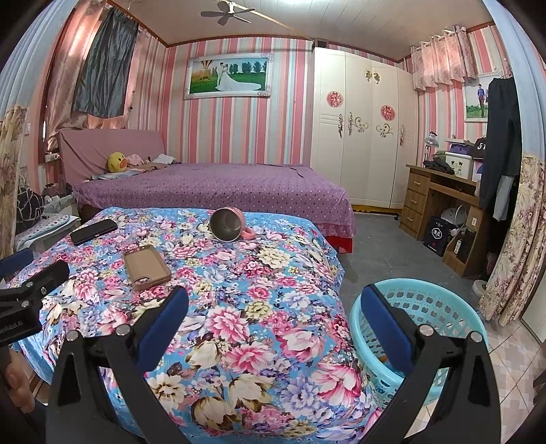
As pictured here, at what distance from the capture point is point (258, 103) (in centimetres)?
271.9

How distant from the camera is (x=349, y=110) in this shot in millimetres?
2209

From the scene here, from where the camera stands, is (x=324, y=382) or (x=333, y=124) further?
(x=333, y=124)

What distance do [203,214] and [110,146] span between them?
6.678 ft

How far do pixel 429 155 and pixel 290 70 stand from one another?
7.463ft

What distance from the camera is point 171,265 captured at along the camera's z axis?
1.172ft

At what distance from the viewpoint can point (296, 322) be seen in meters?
0.252

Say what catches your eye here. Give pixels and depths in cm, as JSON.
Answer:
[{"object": "wooden desk", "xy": [437, 195], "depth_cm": 161.2}, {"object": "table", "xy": [259, 307], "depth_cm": 27.7}, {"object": "basket", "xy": [430, 307], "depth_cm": 30.3}, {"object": "mug", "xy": [229, 224], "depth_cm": 50.2}, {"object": "white wardrobe", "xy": [362, 137], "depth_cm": 232.1}]

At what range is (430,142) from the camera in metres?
1.676

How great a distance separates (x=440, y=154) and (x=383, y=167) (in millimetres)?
855

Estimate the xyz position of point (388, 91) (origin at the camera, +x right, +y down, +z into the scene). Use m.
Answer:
(1.545, -1.780, 2.096)

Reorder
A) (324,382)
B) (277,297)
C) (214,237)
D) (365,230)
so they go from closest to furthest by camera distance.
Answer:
(324,382), (277,297), (214,237), (365,230)

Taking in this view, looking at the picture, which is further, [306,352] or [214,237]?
[214,237]

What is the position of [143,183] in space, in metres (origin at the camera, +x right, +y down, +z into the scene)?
(-0.899, -0.280, 1.238)

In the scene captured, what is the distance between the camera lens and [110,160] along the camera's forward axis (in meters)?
1.582

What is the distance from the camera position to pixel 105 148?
1.555 metres

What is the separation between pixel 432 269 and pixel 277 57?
10.888ft

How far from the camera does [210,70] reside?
2479 millimetres
